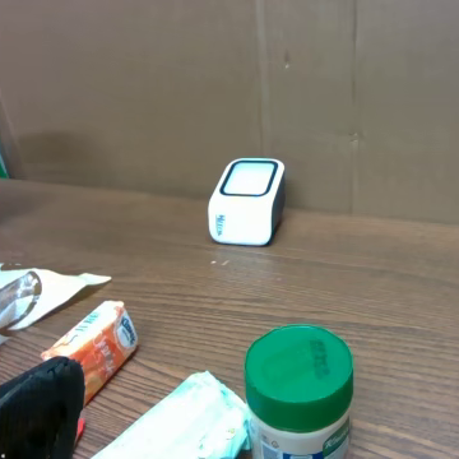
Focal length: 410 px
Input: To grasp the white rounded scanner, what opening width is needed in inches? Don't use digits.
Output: Four inches.
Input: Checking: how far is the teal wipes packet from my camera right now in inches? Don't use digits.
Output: Ten inches.
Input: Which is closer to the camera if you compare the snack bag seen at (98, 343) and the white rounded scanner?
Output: The snack bag.
